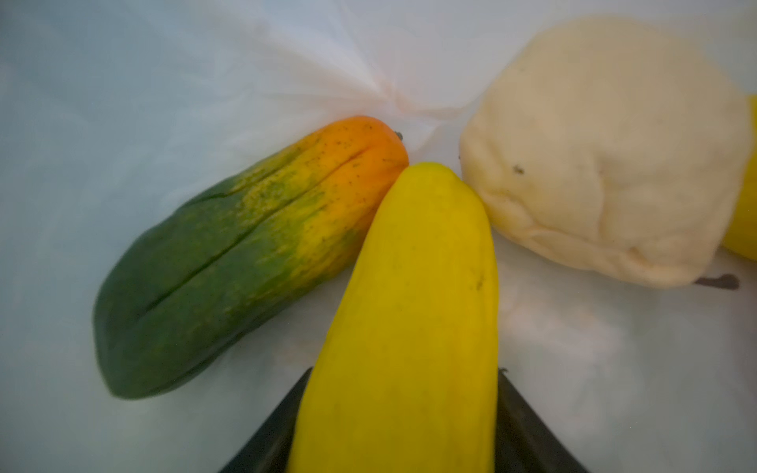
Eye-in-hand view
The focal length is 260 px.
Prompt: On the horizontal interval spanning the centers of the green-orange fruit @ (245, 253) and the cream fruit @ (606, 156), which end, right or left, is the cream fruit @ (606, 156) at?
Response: right

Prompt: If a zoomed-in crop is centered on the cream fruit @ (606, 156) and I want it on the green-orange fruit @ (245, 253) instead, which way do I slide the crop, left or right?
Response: left

